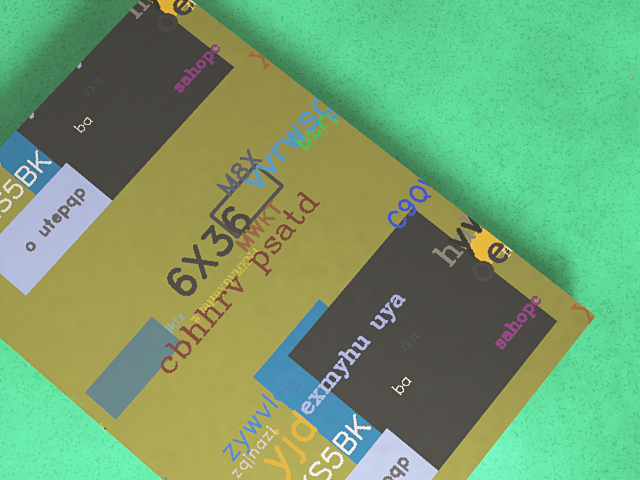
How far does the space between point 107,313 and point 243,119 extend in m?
0.096

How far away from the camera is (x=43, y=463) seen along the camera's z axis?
0.473m

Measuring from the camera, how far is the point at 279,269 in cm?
47.5

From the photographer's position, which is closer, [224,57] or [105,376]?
[105,376]

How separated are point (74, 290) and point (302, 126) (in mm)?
113

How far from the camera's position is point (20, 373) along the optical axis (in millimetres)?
482

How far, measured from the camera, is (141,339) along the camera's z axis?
467mm

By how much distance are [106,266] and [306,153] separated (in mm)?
92

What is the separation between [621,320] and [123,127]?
0.217m

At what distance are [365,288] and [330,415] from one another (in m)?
0.052

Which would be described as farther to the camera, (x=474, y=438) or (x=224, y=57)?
(x=224, y=57)

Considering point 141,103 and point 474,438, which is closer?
point 474,438

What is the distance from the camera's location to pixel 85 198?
1.581 ft

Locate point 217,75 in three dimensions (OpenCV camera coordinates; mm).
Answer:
(-42, -68, 495)

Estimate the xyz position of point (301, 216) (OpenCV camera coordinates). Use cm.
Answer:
(-0.7, -0.9, 48.0)

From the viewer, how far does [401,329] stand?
18.44 inches

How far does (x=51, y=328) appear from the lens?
469 millimetres

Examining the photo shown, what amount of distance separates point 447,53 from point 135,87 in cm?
13.4

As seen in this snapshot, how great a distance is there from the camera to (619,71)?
0.514 meters

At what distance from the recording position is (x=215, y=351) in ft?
1.530

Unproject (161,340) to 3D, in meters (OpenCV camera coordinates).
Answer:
(-0.062, 0.039, 0.467)
